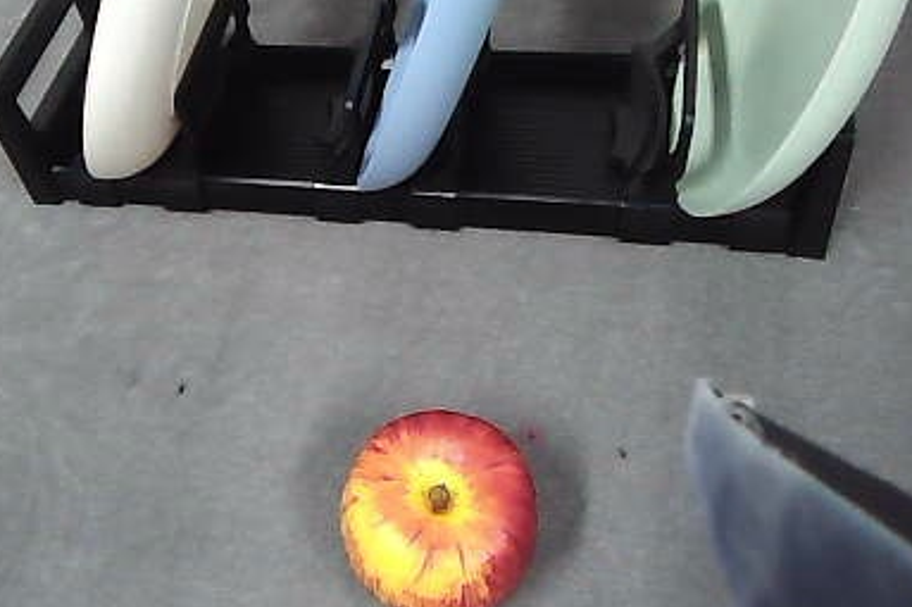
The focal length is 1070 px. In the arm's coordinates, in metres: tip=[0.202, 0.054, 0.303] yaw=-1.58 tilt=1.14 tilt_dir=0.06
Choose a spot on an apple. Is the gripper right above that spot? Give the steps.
Apple: at (439, 498)
Where the gripper would land: below the image
Offset right in the image ~ 0.004 m
Offset up in the image ~ 0.112 m
Image right, in the arm's axes = (cos(yaw), sin(yaw)) = (cos(-1.58), sin(-1.58)) = (-0.009, -1.000)
Image up, in the arm's axes = (-sin(yaw), cos(yaw)) = (1.000, -0.009)
Move = offset right * image right + offset up * image up = 0.004 * (-0.009, -1.000) + 0.112 * (1.000, -0.009) = (0.112, -0.005) m
New position = tip + move = (0.202, 0.054) + (0.112, -0.005) = (0.314, 0.049) m
Distance to move = sqrt(0.112**2 + (-0.005)**2) = 0.112 m
Lined up (within 0.02 m)? 0.112 >= 0.02, so no
